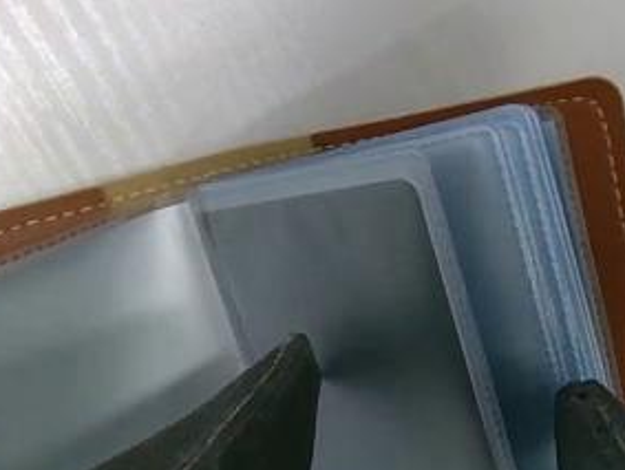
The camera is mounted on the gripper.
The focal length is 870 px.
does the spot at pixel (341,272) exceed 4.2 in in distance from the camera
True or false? True
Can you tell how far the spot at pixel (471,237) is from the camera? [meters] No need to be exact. ~0.14 m
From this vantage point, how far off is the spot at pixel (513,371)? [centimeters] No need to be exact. ~15 cm
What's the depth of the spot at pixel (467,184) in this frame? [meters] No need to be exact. ~0.14 m
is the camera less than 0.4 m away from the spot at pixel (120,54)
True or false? True
